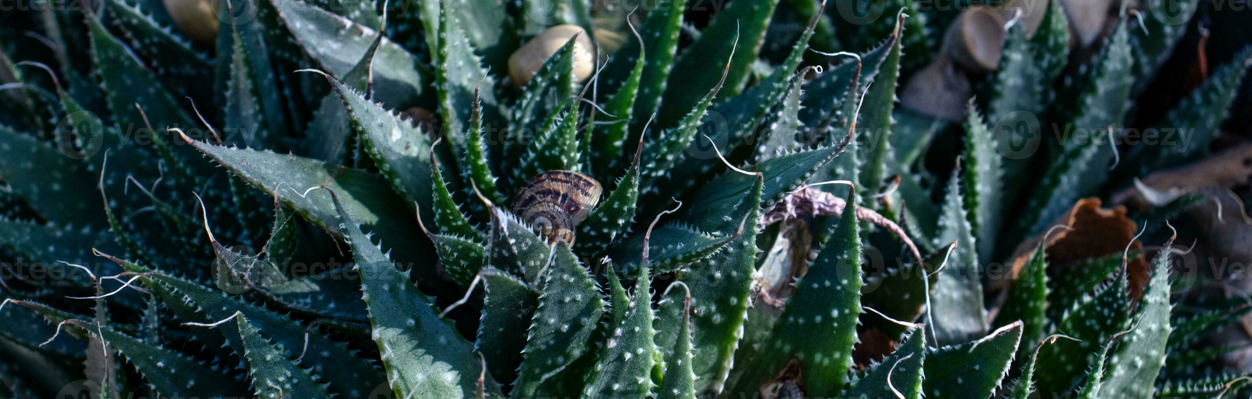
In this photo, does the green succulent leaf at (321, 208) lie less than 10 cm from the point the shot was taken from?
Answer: no
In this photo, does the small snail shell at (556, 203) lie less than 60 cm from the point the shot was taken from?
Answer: yes
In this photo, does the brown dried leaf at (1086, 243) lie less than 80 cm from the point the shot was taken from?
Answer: yes
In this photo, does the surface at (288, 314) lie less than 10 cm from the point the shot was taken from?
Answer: no
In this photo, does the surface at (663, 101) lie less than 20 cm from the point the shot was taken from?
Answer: no
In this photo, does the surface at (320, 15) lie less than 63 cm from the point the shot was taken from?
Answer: yes
